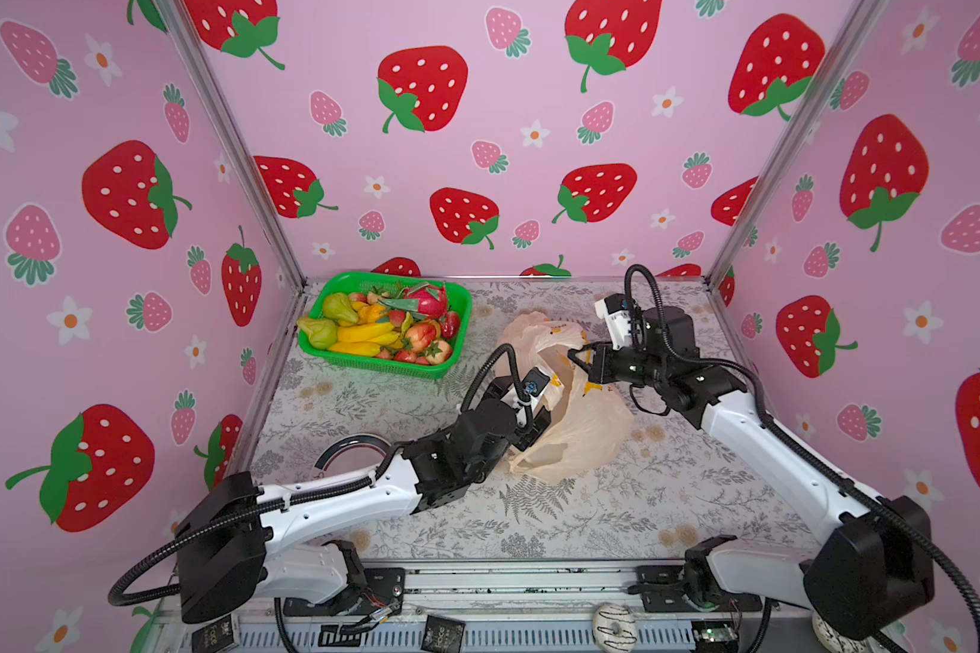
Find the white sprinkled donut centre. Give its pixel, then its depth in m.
(613, 624), 0.706 m
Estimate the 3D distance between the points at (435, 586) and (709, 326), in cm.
89.8
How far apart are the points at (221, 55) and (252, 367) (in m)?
0.655
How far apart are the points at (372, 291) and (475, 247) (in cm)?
29.9
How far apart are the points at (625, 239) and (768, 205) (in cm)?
33.5
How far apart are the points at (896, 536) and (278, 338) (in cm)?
122.2
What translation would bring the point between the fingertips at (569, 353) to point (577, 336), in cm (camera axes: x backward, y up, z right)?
3.8, 3.2, 0.7
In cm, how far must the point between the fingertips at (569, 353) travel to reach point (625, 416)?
16.8
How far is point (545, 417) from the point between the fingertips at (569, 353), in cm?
16.9
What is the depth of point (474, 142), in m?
0.973
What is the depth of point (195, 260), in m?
0.837
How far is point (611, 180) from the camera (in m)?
1.052
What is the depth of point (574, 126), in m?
0.947
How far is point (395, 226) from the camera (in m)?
1.150
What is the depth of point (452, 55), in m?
0.837
